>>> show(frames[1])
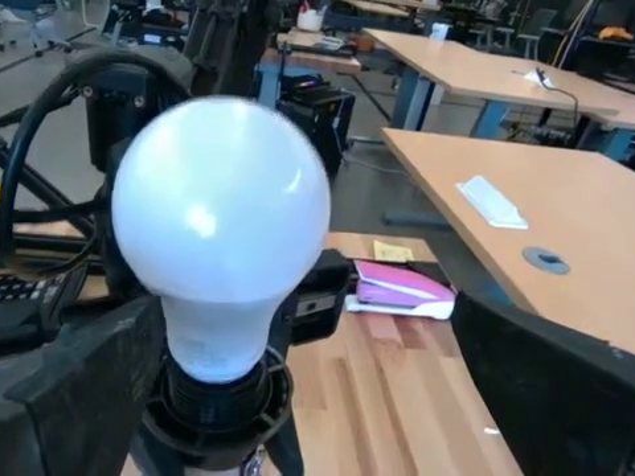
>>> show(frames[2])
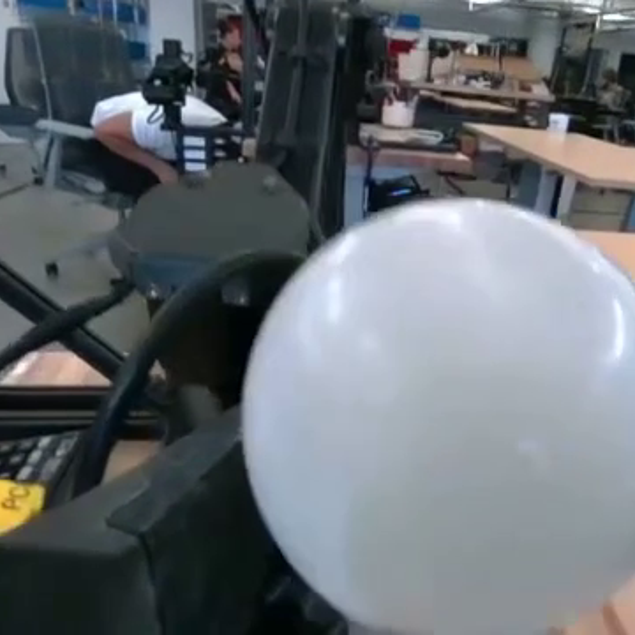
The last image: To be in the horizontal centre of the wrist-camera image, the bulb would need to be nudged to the left.
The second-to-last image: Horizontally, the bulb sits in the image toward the left.
